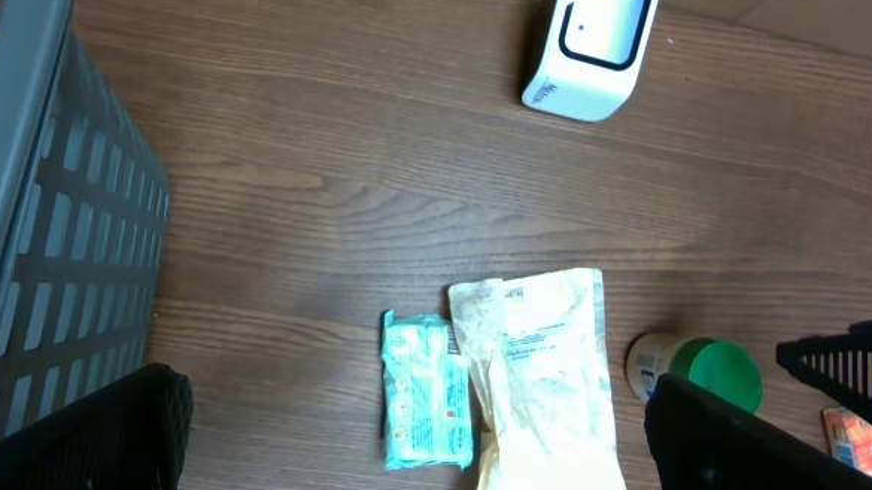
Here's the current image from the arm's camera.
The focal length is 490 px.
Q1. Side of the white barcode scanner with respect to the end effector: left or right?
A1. right

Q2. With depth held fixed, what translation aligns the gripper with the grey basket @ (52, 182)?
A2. You'd go 13.8 centimeters left and 0.5 centimeters up.

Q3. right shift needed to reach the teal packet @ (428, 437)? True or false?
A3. True

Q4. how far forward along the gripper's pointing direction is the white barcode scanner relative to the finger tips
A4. 38.4 centimeters from the fingertips.

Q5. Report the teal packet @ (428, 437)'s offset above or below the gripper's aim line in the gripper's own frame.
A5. It's 25.0 centimeters down in the gripper's frame.

